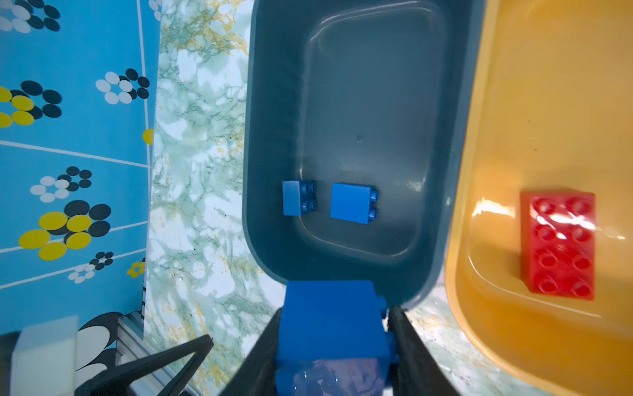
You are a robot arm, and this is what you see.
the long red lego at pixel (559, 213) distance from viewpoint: 145 mm.
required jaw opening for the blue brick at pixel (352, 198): 40 mm.
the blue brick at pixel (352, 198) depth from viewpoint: 205 mm.
